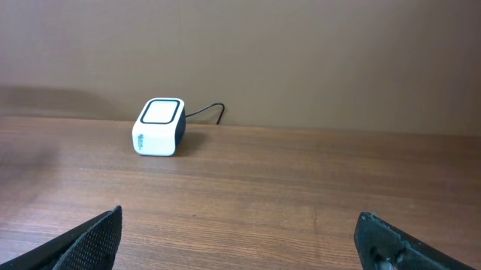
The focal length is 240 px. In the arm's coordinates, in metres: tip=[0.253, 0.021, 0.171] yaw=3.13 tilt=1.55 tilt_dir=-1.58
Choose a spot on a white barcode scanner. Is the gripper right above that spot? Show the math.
White barcode scanner: pixel (159, 126)
Where the gripper would land: below the picture
Error right in the picture: about -0.158 m
Error up in the picture: about 0.372 m
Picture right, in the arm's axes = (cos(yaw), sin(yaw)) = (cos(3.13), sin(3.13)) = (-1.000, 0.012)
Picture up, in the arm's axes = (-sin(yaw), cos(yaw)) = (-0.012, -1.000)
Move = error right * picture right + error up * picture up = -0.158 * (-1.000, 0.012) + 0.372 * (-0.012, -1.000) = (0.154, -0.374) m
Goal = tip + move = (0.253, 0.021) + (0.154, -0.374) = (0.407, -0.353) m
Distance to move = sqrt(0.154^2 + (-0.374)^2) = 0.404 m
Lined up (within 0.02 m)? 0.404 >= 0.02, so no
